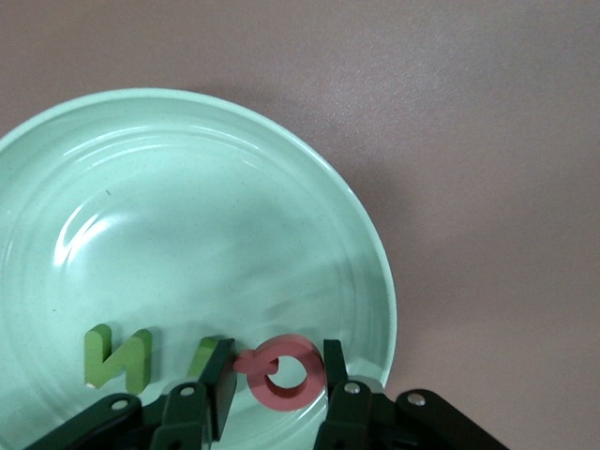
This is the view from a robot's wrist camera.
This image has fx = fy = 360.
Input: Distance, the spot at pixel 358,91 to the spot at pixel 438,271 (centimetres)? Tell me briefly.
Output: Roughly 9.3 centimeters in a straight line.
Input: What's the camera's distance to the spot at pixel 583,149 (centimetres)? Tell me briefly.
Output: 16.4 centimeters.
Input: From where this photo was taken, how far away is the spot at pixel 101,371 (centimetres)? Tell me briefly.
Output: Looks like 17.7 centimeters.
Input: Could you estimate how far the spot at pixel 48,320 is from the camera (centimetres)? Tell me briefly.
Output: Roughly 17.7 centimeters.
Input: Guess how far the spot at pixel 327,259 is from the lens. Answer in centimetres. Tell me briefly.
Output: Roughly 16.8 centimeters.
